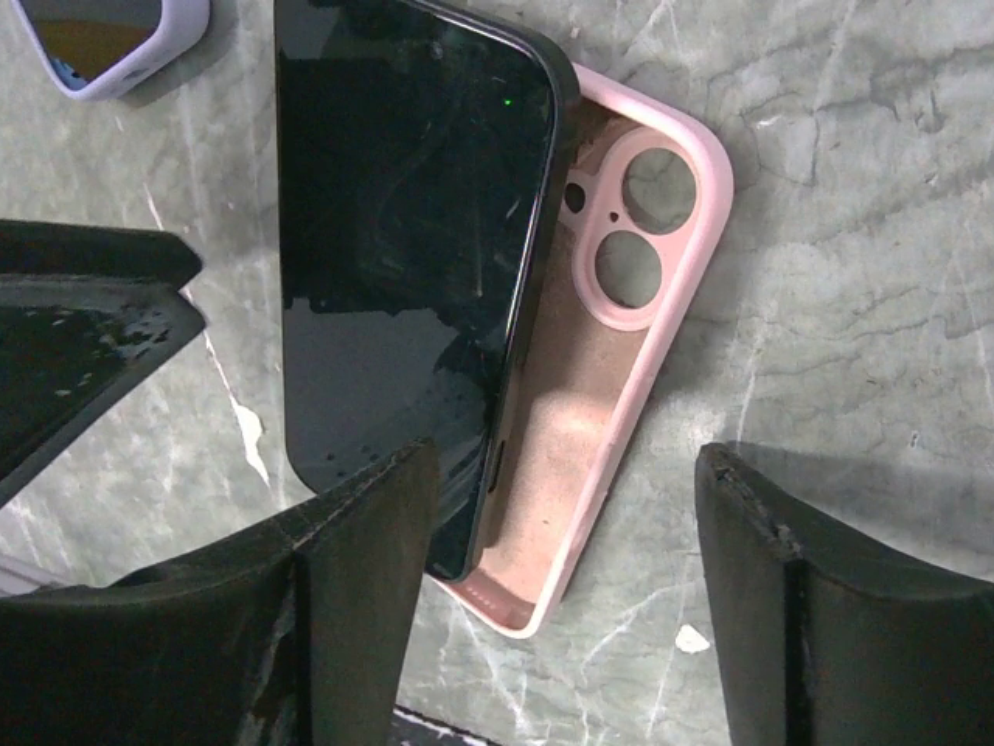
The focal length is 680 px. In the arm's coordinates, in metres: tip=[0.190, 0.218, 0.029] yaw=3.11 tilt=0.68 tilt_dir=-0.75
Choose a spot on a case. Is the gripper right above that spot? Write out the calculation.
Case: at (601, 342)
Spot straight below the gripper: (598, 428)
Offset right in the image ≈ -0.003 m
Offset up in the image ≈ 0.019 m
Image right, in the arm's axes = (cos(yaw), sin(yaw)) = (cos(3.11), sin(3.11)) = (-1.000, 0.032)
Image up, in the arm's axes = (-sin(yaw), cos(yaw)) = (-0.032, -1.000)
Move = offset right × image right + offset up × image up = -0.003 × (-1.000, 0.032) + 0.019 × (-0.032, -1.000) = (0.002, -0.019) m
Target = tip + move = (0.190, 0.218) + (0.002, -0.019) = (0.192, 0.199) m
Length of the move = √(0.002² + (-0.019)²) = 0.019 m
Lined up (within 0.02 m)? 0.019 < 0.02, so yes
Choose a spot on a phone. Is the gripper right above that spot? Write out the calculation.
Phone: at (427, 94)
Spot straight below the gripper: (598, 428)
Offset right in the image ≈ -0.025 m
Offset up in the image ≈ 0.073 m
Image right, in the arm's axes = (cos(yaw), sin(yaw)) = (cos(3.11), sin(3.11)) = (-1.000, 0.032)
Image up, in the arm's axes = (-sin(yaw), cos(yaw)) = (-0.032, -1.000)
Move = offset right × image right + offset up × image up = -0.025 × (-1.000, 0.032) + 0.073 × (-0.032, -1.000) = (0.023, -0.074) m
Target = tip + move = (0.190, 0.218) + (0.023, -0.074) = (0.213, 0.144) m
Length of the move = √(0.023² + (-0.074)²) = 0.077 m
Lined up (within 0.02 m)? 0.077 ≥ 0.02, so no
